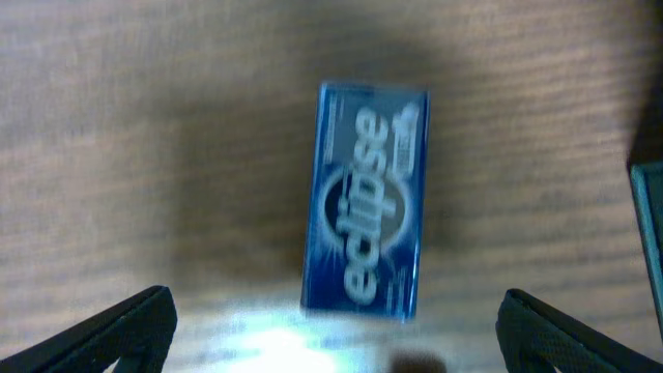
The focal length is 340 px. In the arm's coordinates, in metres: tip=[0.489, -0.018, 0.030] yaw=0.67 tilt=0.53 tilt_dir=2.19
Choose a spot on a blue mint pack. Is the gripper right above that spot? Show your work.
Blue mint pack: at (371, 131)
Where the gripper would land: (330, 293)
Offset right in the picture ≈ 0.013 m
Offset up in the picture ≈ 0.053 m
Picture right, in the arm's axes = (cos(yaw), sin(yaw)) = (cos(0.67), sin(0.67)) = (0.784, 0.621)
Picture up, in the arm's axes = (-sin(yaw), cos(yaw)) = (-0.621, 0.784)
Move = offset right · picture right + offset up · picture up = 0.013 · (0.784, 0.621) + 0.053 · (-0.621, 0.784) = (-0.023, 0.050) m
New position = tip + move = (0.489, -0.018) + (-0.023, 0.050) = (0.466, 0.032) m
Length of the move = √((-0.023)² + 0.050²) = 0.055 m
Lined up (within 0.02 m)? 0.055 ≥ 0.02, so no
